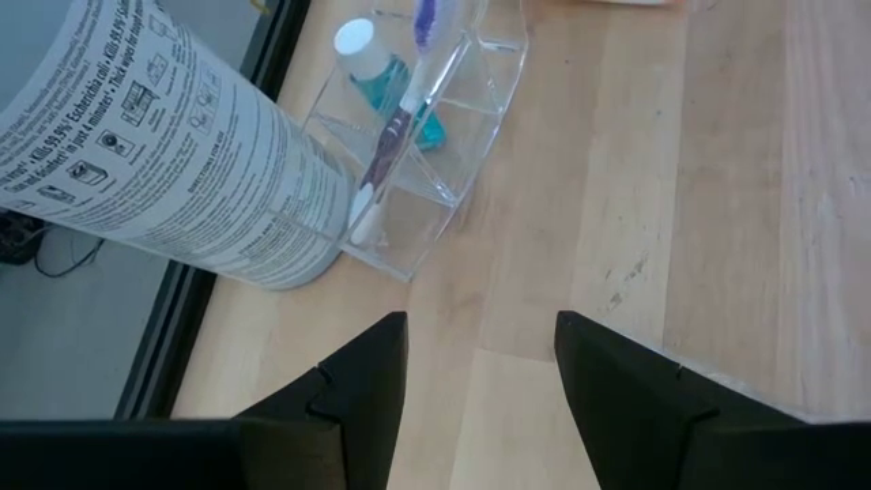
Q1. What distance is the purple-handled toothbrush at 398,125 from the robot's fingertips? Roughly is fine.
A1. approx 12 centimetres

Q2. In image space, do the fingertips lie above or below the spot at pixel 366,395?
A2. In the shot, the fingertips are above the spot at pixel 366,395.

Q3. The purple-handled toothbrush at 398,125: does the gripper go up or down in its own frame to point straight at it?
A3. In the gripper's frame, the vertical direction toward the purple-handled toothbrush at 398,125 is up.

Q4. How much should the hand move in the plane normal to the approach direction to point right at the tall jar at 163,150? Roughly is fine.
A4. Move 12 centimetres left and 3 centimetres up to align with the tall jar at 163,150.

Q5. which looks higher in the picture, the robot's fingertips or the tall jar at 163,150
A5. In the picture, the tall jar at 163,150 appears higher than the robot's fingertips.

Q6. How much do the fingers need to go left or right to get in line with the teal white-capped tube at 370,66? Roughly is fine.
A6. Estimate: 5 centimetres left.

